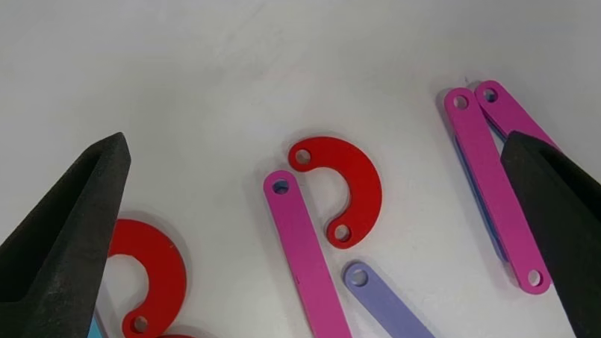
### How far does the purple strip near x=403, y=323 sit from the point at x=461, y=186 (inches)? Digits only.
3.6

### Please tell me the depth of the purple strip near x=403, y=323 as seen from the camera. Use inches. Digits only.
11.0

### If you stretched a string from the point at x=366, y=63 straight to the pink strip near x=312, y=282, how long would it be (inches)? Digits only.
5.5

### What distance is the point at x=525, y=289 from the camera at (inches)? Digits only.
11.2

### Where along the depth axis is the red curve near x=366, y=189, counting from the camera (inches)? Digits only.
11.4

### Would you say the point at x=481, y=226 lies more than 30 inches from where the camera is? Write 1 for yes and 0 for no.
0

